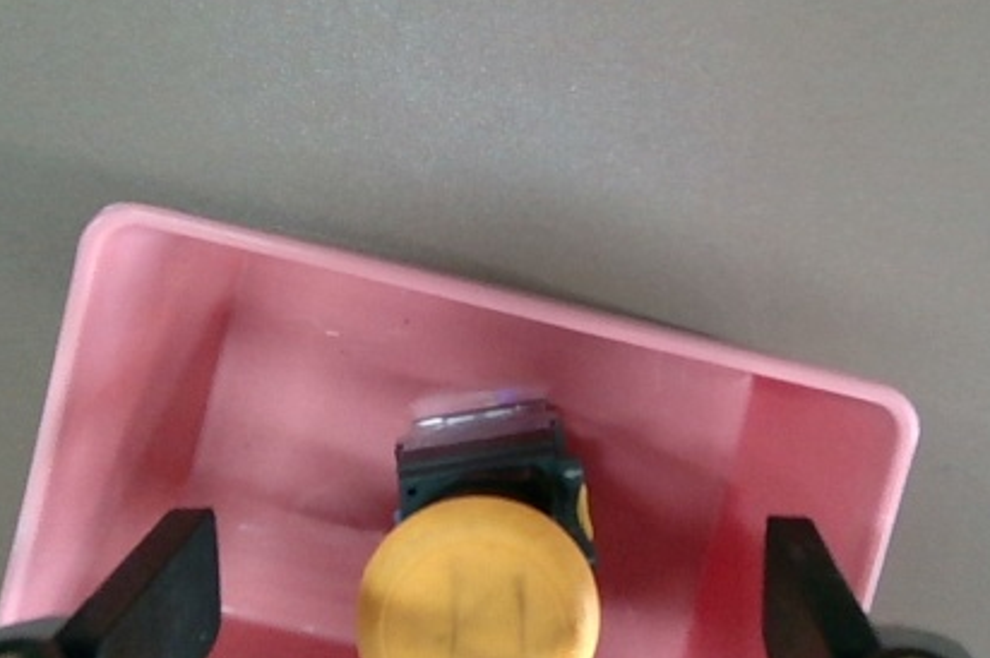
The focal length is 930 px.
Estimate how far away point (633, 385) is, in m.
0.225
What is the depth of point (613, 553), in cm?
22.7
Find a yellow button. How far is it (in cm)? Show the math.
Position in the image: (476, 611)
Opposite edges: (359, 619), (599, 619)
Span in pixels = 599 - 359 = 240 px
Physical span: about 3.8 cm
Distance = focal length * physical span / span in pixels = 930 * 3.8 / 240 = 14.7 cm
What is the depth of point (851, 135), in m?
0.228
